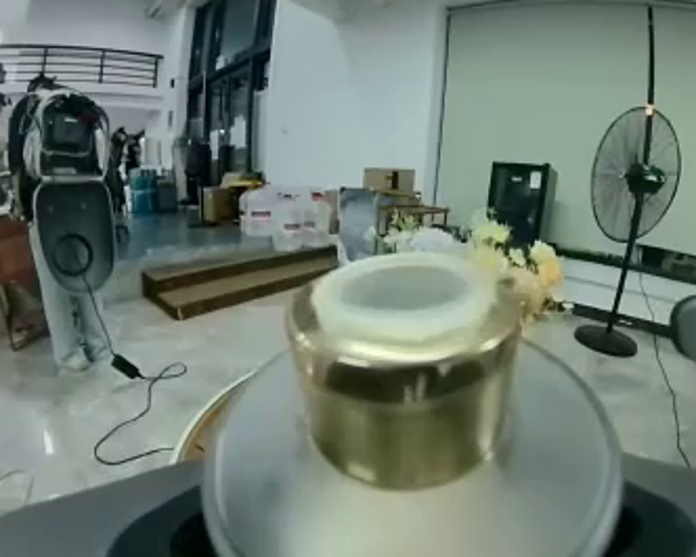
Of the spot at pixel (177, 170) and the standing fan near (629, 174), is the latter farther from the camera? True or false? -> false
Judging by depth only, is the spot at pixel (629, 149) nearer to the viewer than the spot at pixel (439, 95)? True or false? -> true
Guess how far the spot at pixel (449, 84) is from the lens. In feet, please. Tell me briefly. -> Somewhere near 8.3 feet.
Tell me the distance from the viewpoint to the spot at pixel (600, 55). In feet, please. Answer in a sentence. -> Its depth is about 5.4 feet.
